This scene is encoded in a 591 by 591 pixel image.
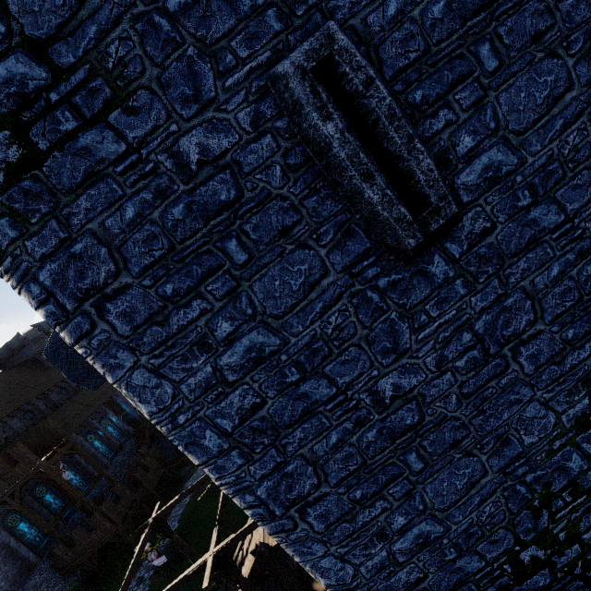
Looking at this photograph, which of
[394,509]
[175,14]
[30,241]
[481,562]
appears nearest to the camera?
[175,14]

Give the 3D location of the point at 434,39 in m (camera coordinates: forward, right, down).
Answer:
(3.18, 1.49, -2.76)

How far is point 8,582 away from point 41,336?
2951 cm

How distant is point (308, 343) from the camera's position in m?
3.58

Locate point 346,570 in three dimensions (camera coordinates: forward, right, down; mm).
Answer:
(4133, 717, 3842)

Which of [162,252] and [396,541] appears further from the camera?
[396,541]

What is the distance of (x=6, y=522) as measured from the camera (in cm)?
2441

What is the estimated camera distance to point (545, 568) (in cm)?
445

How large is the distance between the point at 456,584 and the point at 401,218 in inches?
210

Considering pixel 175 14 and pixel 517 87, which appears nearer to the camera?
pixel 175 14

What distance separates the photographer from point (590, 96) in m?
3.42

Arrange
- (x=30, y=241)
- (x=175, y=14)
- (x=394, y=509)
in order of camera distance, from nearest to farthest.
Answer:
(x=175, y=14) → (x=30, y=241) → (x=394, y=509)

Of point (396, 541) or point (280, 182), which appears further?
point (396, 541)

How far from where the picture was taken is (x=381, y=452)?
12.8ft

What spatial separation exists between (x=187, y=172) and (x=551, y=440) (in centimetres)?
584

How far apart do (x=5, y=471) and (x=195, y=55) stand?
32.8 metres

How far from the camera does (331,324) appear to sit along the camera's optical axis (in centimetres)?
357

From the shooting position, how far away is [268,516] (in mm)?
3977

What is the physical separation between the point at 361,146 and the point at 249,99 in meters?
1.28

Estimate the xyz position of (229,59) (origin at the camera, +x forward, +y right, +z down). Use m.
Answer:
(3.04, -0.68, -2.42)

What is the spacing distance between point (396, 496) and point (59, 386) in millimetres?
49469

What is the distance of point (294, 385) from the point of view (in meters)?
3.64

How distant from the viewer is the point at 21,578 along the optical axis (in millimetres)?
22906
